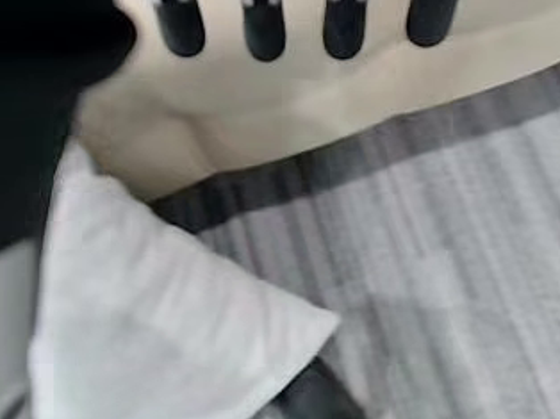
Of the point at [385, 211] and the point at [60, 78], the point at [385, 211] is lower.
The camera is 641 millimetres above the floor.
